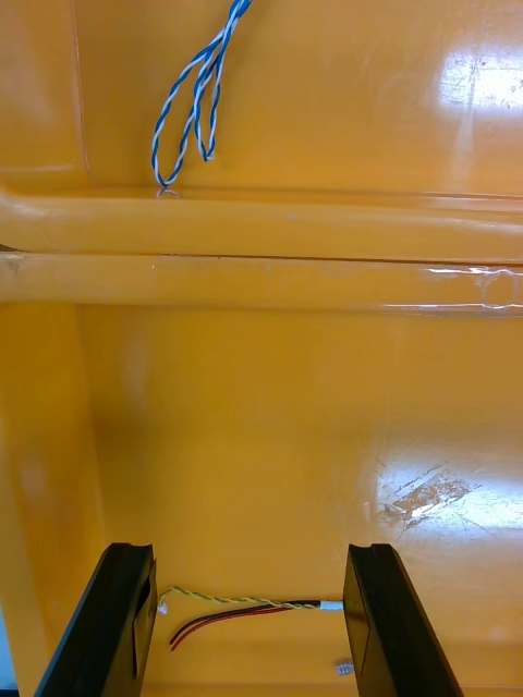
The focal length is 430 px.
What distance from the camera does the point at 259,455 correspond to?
0.22 metres

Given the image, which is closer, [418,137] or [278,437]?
[418,137]

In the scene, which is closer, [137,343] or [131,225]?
[131,225]

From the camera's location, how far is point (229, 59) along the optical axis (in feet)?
0.53

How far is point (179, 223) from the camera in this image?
120 millimetres

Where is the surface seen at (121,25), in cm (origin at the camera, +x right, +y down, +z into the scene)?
(-4.9, -12.0, 15.8)

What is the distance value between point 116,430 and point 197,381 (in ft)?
0.16

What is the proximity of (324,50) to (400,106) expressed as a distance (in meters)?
0.04

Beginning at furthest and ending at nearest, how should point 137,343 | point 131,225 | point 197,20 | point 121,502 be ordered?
1. point 121,502
2. point 137,343
3. point 197,20
4. point 131,225

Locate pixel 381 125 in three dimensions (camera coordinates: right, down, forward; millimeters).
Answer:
(52, -89, 171)

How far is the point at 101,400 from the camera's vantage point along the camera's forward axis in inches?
8.27

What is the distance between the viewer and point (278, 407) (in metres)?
0.21

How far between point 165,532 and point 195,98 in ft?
0.70

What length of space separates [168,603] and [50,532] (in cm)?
11.6

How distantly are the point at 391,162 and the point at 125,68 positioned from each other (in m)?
0.11

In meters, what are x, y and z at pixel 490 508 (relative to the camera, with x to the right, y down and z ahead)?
(0.132, 0.088, 0.235)

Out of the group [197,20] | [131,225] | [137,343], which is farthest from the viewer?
[137,343]

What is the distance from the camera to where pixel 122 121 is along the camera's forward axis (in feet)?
0.55

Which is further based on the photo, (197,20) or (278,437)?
(278,437)

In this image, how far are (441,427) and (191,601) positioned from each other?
17.8 cm

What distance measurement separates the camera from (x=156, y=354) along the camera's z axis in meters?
0.20

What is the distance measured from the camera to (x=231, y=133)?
171 millimetres

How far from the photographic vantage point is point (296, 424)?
0.22m
